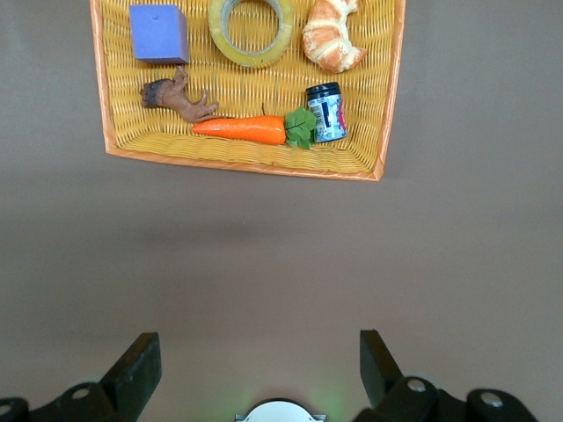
### Roughly how much farther back than pixel (100, 384) is pixel (146, 236)? No need to be exact. Don't use digits.
Forty-six centimetres

### Depth of pixel (422, 18) from the viewer? No need to be exact. Don't use digits.
Forty-nine centimetres

### Judging from the image, how far is pixel (146, 236) from pixel (100, 384)? No need to be exact. Don't use digits.
Forty-nine centimetres

### please estimate depth for pixel (201, 127)
No need to be exact. Don't use digits.
Fifty-one centimetres

### Give the depth of pixel (333, 254) relative to the camera. No need to be exact. Don't use digits.
Fifty-eight centimetres

